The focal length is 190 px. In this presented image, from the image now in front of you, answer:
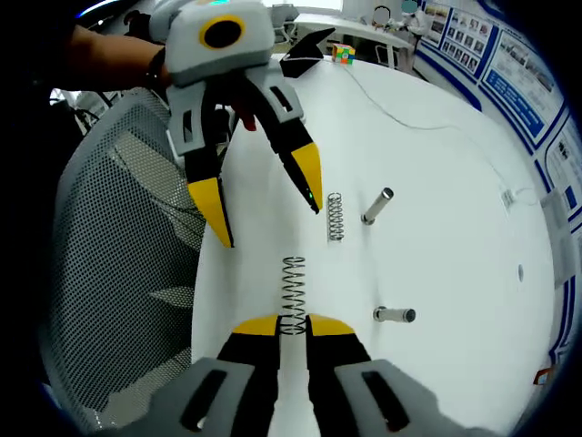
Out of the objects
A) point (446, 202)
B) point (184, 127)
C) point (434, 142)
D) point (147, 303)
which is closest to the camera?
point (184, 127)

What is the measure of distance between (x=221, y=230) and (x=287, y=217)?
103mm

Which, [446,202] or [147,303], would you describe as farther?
[446,202]

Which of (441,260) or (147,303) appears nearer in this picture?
(147,303)

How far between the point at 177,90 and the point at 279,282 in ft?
0.635

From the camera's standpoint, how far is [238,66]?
0.334ft

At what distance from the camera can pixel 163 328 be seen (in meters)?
0.172

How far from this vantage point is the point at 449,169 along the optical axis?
25.1cm

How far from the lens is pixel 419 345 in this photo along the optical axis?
0.497ft

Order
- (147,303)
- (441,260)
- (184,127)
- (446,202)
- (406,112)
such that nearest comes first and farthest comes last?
(184,127), (147,303), (441,260), (446,202), (406,112)

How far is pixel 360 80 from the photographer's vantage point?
1.183 feet

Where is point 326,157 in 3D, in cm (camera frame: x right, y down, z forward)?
(4.3, -9.2, 24.7)

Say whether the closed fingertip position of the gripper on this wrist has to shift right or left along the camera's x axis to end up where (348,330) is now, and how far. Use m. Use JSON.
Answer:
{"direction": "right", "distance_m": 0.022}

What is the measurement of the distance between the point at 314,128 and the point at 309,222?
0.522 ft

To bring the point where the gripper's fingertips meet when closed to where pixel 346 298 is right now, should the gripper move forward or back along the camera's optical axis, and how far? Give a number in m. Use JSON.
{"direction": "forward", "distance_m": 0.052}

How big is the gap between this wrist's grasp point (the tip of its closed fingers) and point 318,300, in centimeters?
5.7

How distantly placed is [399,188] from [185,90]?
10.36 inches

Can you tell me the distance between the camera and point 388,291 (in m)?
0.179

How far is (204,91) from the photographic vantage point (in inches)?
4.03

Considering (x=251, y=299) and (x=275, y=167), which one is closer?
(x=251, y=299)

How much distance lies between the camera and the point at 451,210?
8.61 inches

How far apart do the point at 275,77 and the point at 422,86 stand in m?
0.633

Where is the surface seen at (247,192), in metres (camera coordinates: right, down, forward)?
(-0.056, -0.038, 0.224)

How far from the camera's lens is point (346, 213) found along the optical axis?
8.41 inches

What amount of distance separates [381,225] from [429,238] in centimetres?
7.4

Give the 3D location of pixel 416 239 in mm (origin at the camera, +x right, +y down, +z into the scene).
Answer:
(149, 19, 201)

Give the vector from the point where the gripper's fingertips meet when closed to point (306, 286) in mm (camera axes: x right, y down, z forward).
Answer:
(7, -1, 57)
